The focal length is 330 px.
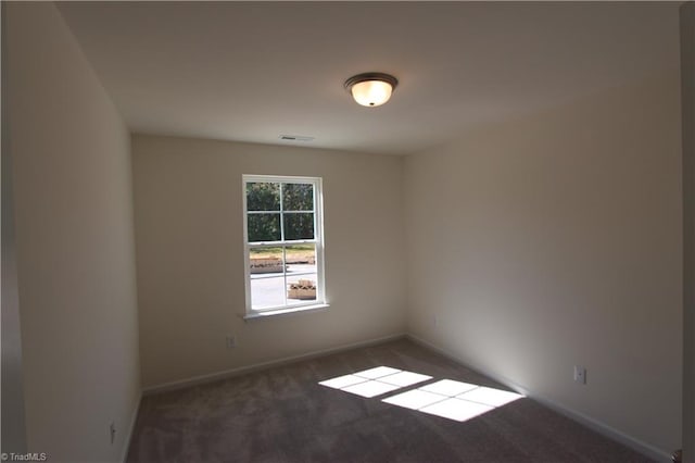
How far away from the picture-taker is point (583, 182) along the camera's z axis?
243cm

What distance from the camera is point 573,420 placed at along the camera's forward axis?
2.53 m

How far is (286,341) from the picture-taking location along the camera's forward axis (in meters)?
3.71

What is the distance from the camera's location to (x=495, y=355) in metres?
3.20

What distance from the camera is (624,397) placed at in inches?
88.7

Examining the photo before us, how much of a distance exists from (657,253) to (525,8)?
5.75ft

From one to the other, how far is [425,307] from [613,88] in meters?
2.80

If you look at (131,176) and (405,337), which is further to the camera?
(405,337)

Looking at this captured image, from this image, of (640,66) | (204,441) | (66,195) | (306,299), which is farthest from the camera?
(306,299)

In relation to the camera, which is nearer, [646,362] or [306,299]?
[646,362]

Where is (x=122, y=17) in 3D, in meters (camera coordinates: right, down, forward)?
(-0.91, -0.86, 1.34)

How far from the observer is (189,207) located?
324 centimetres

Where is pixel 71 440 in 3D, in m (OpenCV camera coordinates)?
(-1.09, 0.83, 1.31)

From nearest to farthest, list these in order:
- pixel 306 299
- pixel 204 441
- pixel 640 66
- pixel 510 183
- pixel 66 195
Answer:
pixel 66 195, pixel 640 66, pixel 204 441, pixel 510 183, pixel 306 299

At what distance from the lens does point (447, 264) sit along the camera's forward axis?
3746mm

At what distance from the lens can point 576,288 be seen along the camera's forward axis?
251 centimetres

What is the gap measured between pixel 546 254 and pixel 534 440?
1372 mm

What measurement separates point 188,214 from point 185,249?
13.4 inches

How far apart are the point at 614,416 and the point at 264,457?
2441 mm

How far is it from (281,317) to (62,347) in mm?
2477

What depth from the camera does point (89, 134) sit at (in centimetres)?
171

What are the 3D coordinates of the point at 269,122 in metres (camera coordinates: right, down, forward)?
(-0.65, -0.92, 2.78)

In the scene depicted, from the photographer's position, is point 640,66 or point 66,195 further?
point 640,66
